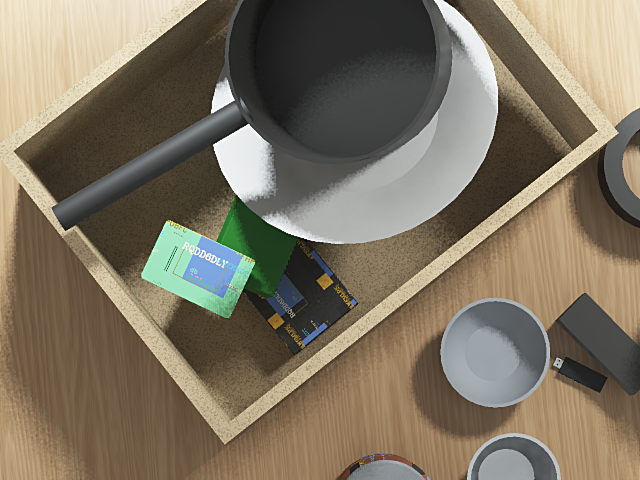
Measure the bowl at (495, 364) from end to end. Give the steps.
Physical size ≈ 9.2 cm
Edges: (495, 298), (495, 406)
Apparent size = 406 − 298 = 108 px
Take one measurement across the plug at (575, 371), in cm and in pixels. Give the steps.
Physical size ≈ 4.6 cm
Edges: (555, 361), (603, 385)
Apparent size = √((603 − 555)² + (385 − 361)²) = 54 px
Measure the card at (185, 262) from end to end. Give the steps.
Physical size ≈ 8.4 cm
Edges: (154, 248), (242, 289)
Apparent size = √((242 − 154)² + (289 − 248)²) = 97 px
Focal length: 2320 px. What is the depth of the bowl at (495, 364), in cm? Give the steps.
Depth = focal length × physical size ÷ apparent size = 2320 × 9.2 ÷ 108 = 197.6 cm
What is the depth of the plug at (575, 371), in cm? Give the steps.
Depth = focal length × physical size ÷ apparent size = 2320 × 4.6 ÷ 54 = 197.6 cm
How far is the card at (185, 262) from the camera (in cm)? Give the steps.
Depth = focal length × physical size ÷ apparent size = 2320 × 8.4 ÷ 97 = 200.9 cm
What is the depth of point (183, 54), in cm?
200.2
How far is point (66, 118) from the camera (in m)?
1.89
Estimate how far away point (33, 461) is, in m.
2.00
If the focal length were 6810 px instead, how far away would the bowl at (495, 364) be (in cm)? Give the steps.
Depth = focal length × physical size ÷ apparent size = 6810 × 9.2 ÷ 108 = 580.1 cm
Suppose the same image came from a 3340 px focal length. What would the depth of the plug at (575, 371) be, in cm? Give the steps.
Depth = focal length × physical size ÷ apparent size = 3340 × 4.6 ÷ 54 = 284.5 cm
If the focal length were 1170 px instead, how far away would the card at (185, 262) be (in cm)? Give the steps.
Depth = focal length × physical size ÷ apparent size = 1170 × 8.4 ÷ 97 = 101.3 cm
